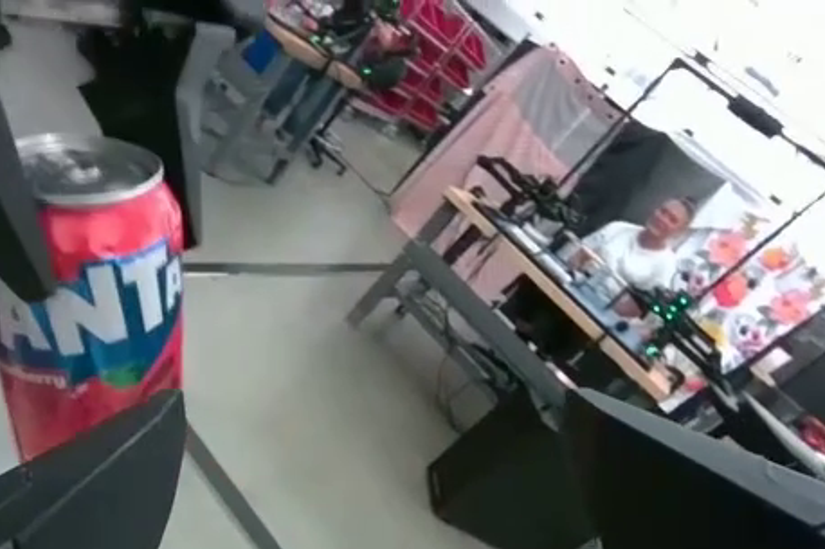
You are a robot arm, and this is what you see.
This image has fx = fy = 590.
**Sideways distance, fingertips to the red Fanta can seen at (89,342)?**
Left: 3.3 inches.

**What is the forward (approach-axis) distance from the jaw tips to the red Fanta can seen at (89,342)?**
Approximately 2.6 inches.

